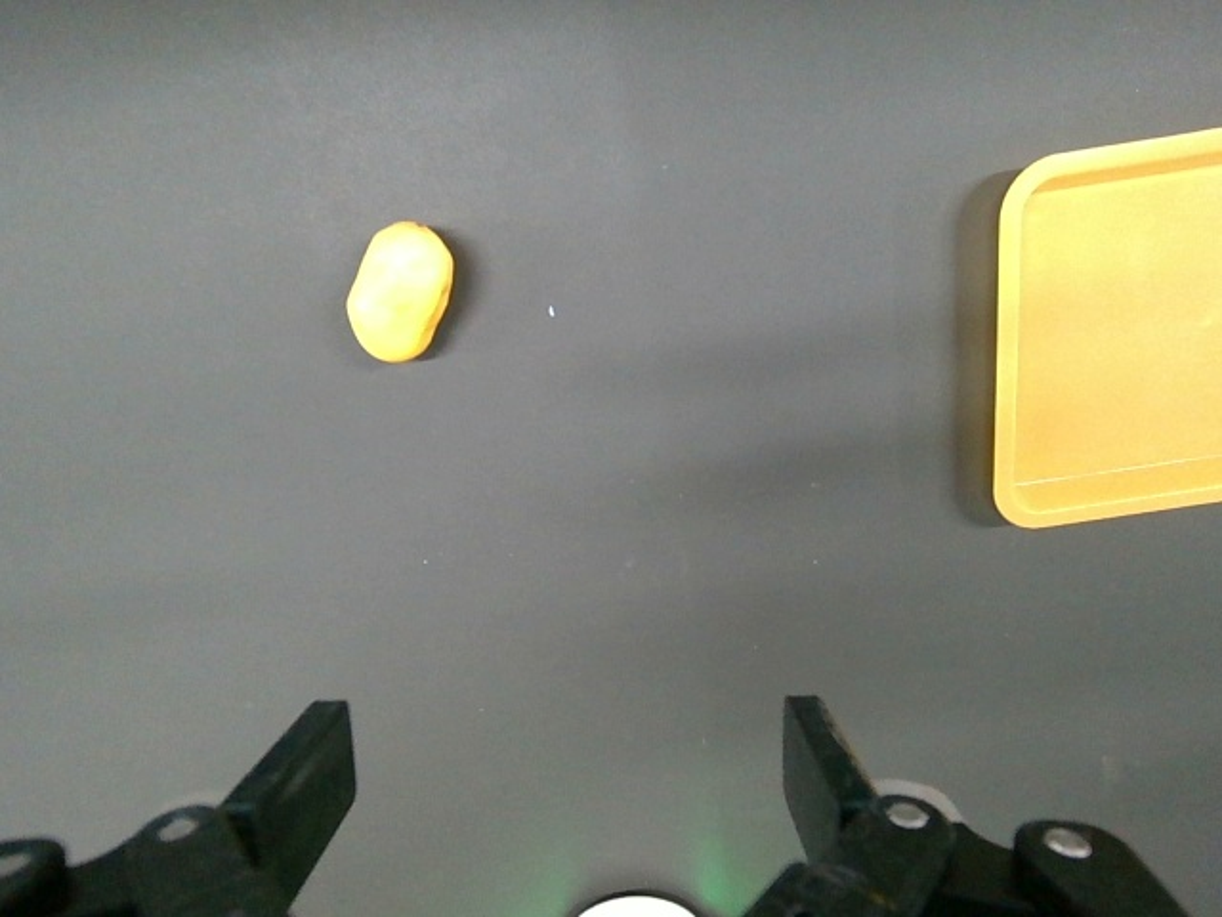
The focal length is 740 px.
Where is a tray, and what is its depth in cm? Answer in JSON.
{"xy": [1110, 234], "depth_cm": 50.7}
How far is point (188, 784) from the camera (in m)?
0.643
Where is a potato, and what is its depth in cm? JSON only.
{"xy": [405, 276], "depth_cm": 46.0}
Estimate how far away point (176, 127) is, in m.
0.473
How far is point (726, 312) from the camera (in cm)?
52.2
